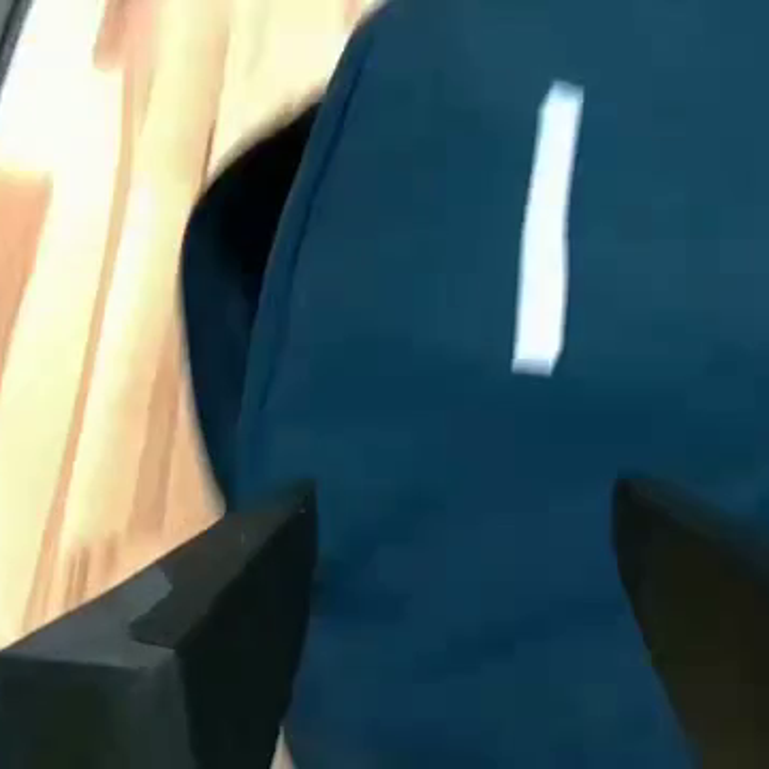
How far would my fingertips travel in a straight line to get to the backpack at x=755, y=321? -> 14.2 cm
